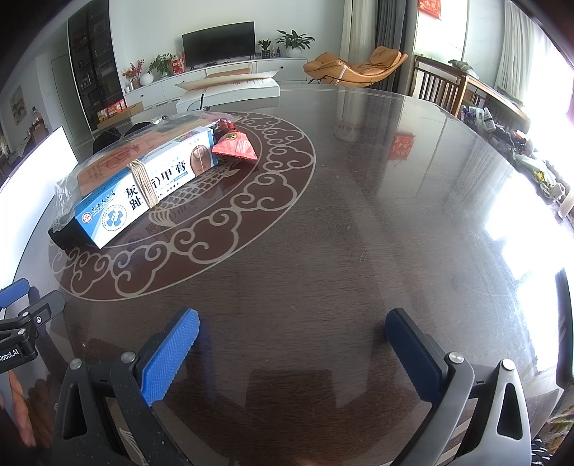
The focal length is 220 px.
Query: How far back from the lens is pixel <318, 361>?
(1) 10 cm
(2) 3 cm
(3) 5 cm
Result: 1
Query: At what distance from the camera does pixel <108, 194> appear?
(1) 22 cm
(2) 13 cm
(3) 64 cm
(4) 37 cm
Result: 2
Query: In this image, which is closer: pixel <413, 77> or pixel <356, 281>?
(1) pixel <356, 281>
(2) pixel <413, 77>
Result: 1
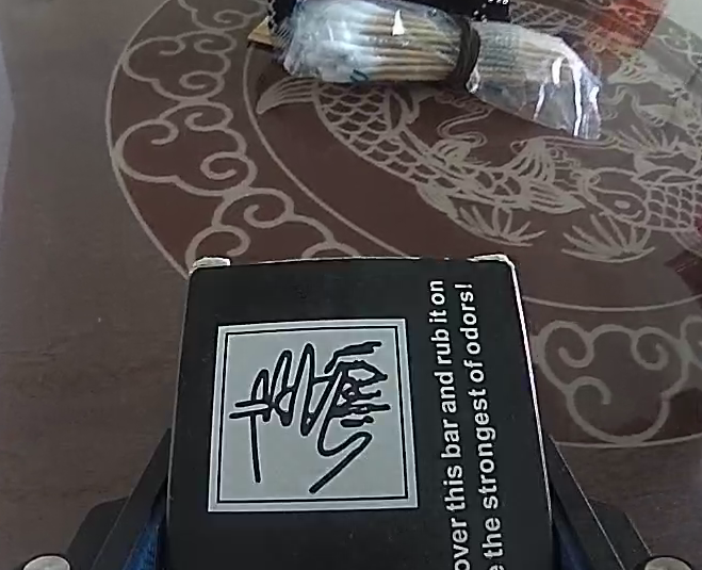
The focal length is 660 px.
Query: How far back from the lens is pixel <290, 290>?
(1) 11 cm
(2) 6 cm
Result: 1
Query: At what distance from the camera does pixel <313, 483> appear?
(1) 13 cm
(2) 9 cm
Result: 2
Query: In this image, which is closer: pixel <445, 144> or pixel <354, 330>?
(1) pixel <445, 144>
(2) pixel <354, 330>
Result: 2
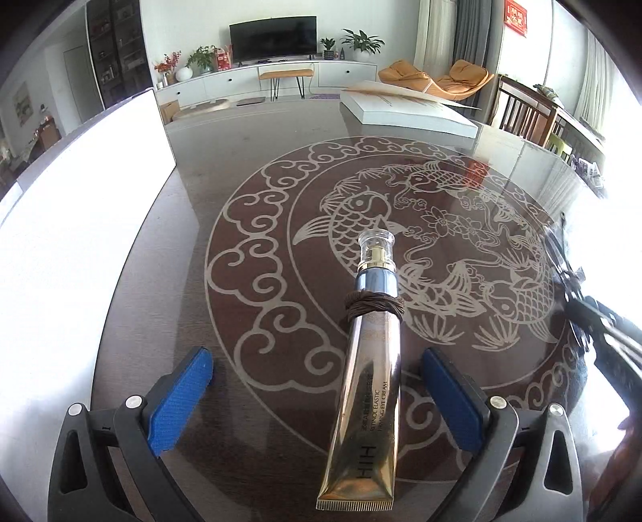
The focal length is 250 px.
Query: How far back from the lens is pixel <289, 245>?
(1) 32 cm
(2) 64 cm
(3) 16 cm
Result: 3
Query: At what distance from the camera does pixel <472, 247> appear?
(1) 42 cm
(2) 26 cm
(3) 16 cm
(4) 10 cm
Result: 3
Query: In this image, which is closer: pixel <293, 93> or pixel <252, 386>?
(1) pixel <293, 93>
(2) pixel <252, 386>
Result: 2
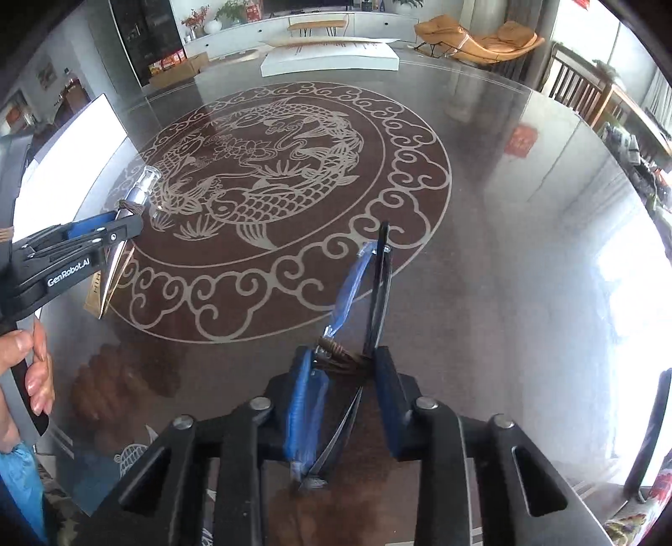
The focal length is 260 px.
Query: How far back from the lens is pixel <174, 176>?
(1) 165 cm
(2) 19 cm
(3) 40 cm
(4) 81 cm
Result: 2
Query: At what distance from the camera does pixel <425, 426> appear?
(1) 14 cm
(2) 7 cm
(3) 29 cm
Result: 2
Query: In this image, which is closer: pixel <485, 208> or pixel <560, 331>?
(1) pixel <485, 208>
(2) pixel <560, 331>
Result: 2
